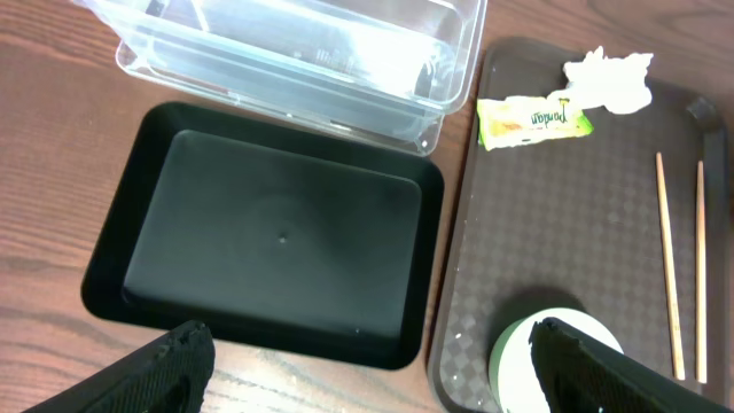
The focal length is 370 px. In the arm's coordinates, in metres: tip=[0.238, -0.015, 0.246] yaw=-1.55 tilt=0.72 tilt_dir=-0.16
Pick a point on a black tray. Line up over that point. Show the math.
Black tray: at (266, 241)
Spot straight below the gripper: (325, 311)
Offset right in the picture: about -0.056 m
Offset up in the picture: about 0.061 m
Picture right, in the arm's axes = (cos(yaw), sin(yaw)) = (cos(-1.55), sin(-1.55)) = (0.021, -1.000)
Picture up, in the arm's axes = (-sin(yaw), cos(yaw)) = (1.000, 0.021)
Move = offset right * picture right + offset up * picture up = -0.056 * (0.021, -1.000) + 0.061 * (1.000, 0.021) = (0.060, 0.057) m
Goal = tip + move = (0.238, -0.015) + (0.060, 0.057) = (0.298, 0.042) m
Length of the move = sqrt(0.060^2 + 0.057^2) = 0.083 m
Lined up already (within 0.02 m)? 0.083 >= 0.02, so no
